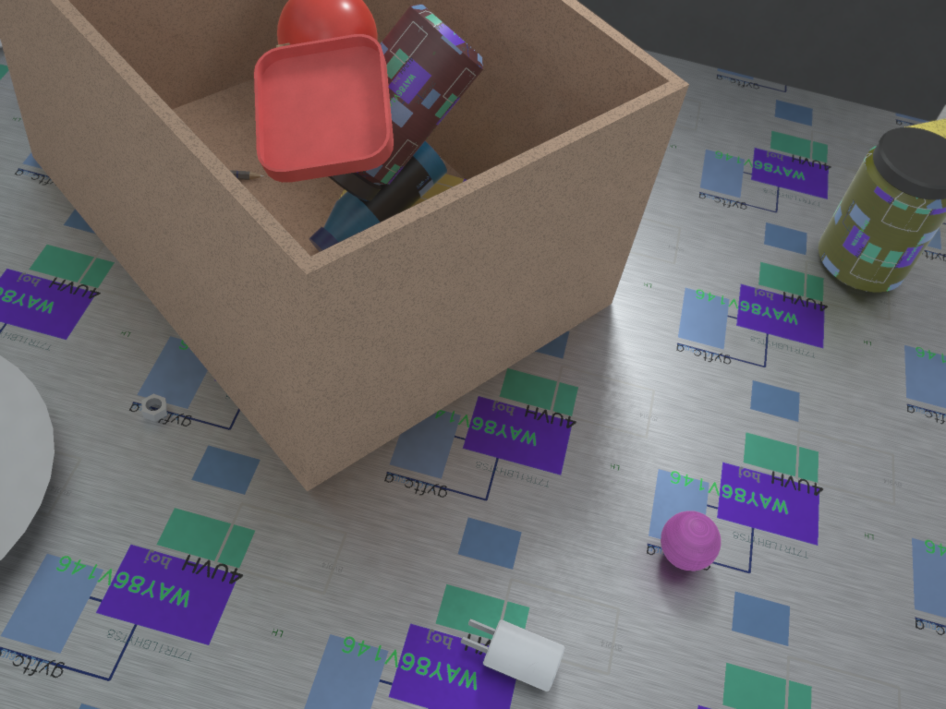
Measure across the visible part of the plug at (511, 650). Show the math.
Real span: about 2.9 cm
Edges: (502, 672), (521, 627)
Span in pixels = sqrt((521 - 502)^2 + (672 - 627)^2) = 49 px
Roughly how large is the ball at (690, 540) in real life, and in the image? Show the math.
Real span: about 3.9 cm
Edges: (660, 540), (721, 540)
Span in pixels = 721 - 660 = 61 px
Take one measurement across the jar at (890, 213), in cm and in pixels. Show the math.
Real span: about 13.9 cm
Edges: (850, 286), (935, 133)
Span in pixels = sqrt((935 - 850)^2 + (286 - 133)^2) = 175 px
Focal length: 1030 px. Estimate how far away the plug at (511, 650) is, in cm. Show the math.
Depth = focal length * real span / span in pixels = 1030 * 2.9 / 49 = 61.0 cm
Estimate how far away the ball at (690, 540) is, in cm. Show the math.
Depth = focal length * real span / span in pixels = 1030 * 3.9 / 61 = 65.9 cm
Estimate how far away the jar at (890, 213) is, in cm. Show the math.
Depth = focal length * real span / span in pixels = 1030 * 13.9 / 175 = 81.8 cm
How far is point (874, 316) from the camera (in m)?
0.871
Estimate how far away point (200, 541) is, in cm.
66.8
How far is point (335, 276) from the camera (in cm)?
54.8
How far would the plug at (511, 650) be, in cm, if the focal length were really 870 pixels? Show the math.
Depth = focal length * real span / span in pixels = 870 * 2.9 / 49 = 51.5 cm
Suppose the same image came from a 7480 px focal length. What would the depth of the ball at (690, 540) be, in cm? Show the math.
Depth = focal length * real span / span in pixels = 7480 * 3.9 / 61 = 478.2 cm
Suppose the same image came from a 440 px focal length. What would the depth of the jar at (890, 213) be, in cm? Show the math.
Depth = focal length * real span / span in pixels = 440 * 13.9 / 175 = 34.9 cm
